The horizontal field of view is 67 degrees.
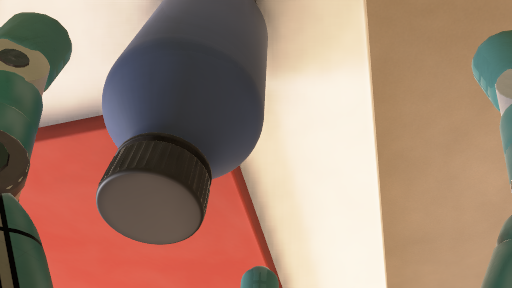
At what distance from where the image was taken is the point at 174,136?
0.102 meters

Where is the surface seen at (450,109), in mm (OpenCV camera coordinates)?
(525, -93, 1037)

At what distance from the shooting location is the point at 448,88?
3.280ft

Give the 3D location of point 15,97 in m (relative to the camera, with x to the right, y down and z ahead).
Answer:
(-0.046, -0.009, 0.073)

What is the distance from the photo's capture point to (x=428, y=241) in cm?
136.4

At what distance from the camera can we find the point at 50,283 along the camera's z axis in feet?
0.186

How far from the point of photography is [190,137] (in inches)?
4.28

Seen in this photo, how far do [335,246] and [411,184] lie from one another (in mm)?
1013

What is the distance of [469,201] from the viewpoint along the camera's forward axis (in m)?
1.238

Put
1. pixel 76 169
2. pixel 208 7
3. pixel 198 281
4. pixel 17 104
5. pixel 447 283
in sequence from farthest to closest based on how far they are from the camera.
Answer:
pixel 447 283, pixel 198 281, pixel 76 169, pixel 208 7, pixel 17 104

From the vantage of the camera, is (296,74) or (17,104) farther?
(296,74)

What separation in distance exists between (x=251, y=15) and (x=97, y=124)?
0.111 metres

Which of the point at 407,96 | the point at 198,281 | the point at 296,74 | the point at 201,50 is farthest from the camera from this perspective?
the point at 407,96

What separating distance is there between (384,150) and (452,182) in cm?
26.1

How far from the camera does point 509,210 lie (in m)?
1.254

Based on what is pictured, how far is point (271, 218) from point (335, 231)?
1.89 inches

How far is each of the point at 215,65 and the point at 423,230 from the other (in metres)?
1.390

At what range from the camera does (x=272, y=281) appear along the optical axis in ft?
0.499

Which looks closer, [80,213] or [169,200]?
[169,200]

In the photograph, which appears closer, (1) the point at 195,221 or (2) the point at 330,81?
(1) the point at 195,221

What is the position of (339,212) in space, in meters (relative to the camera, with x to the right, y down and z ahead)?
(0.058, 0.048, 0.266)

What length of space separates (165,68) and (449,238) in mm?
1468

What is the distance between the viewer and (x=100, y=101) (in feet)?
0.723
